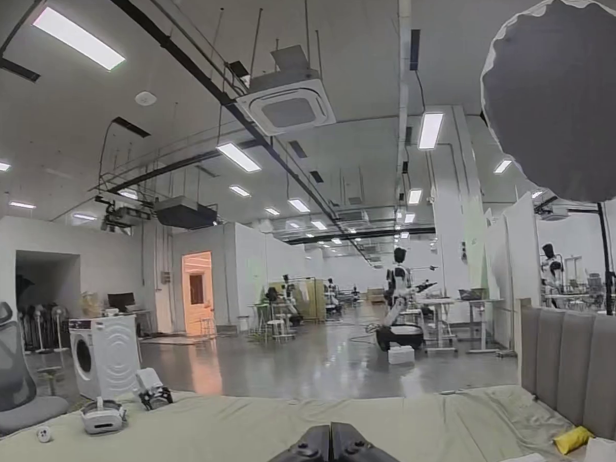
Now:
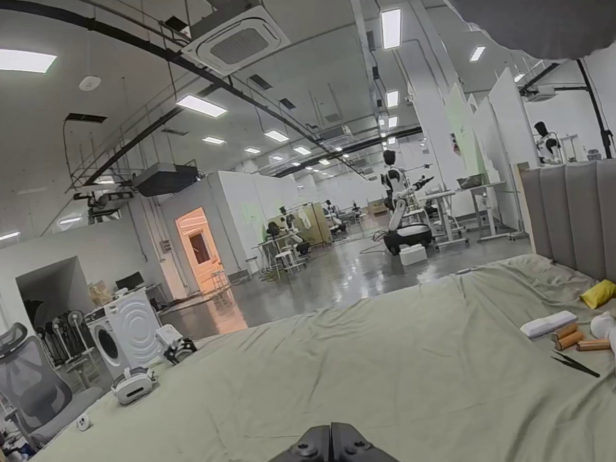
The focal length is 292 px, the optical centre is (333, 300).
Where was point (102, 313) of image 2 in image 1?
[87, 325]
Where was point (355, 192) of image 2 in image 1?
[358, 276]
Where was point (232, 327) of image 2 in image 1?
[208, 379]
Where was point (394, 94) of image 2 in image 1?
[417, 192]
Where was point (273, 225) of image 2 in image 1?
[273, 290]
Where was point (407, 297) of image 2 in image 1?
[389, 408]
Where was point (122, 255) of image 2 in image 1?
[122, 270]
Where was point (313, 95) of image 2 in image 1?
[342, 175]
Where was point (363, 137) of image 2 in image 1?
[378, 226]
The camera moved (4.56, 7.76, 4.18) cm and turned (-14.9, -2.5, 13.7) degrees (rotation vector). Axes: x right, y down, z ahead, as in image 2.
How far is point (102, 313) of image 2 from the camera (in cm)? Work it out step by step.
Match in image 1: (87, 325)
Lens distortion: too large to triangulate
Depth by eye ≈ 233.8 cm
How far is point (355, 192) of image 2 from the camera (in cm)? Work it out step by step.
Match in image 1: (358, 276)
Lens distortion: small
Without the rotation = (358, 276) rotated by (14.9, 2.5, -13.7) degrees = (356, 189)
Parallax in y = 189 − 192 = -3 px, too small to triangulate
Depth by eye ≈ 730.3 cm
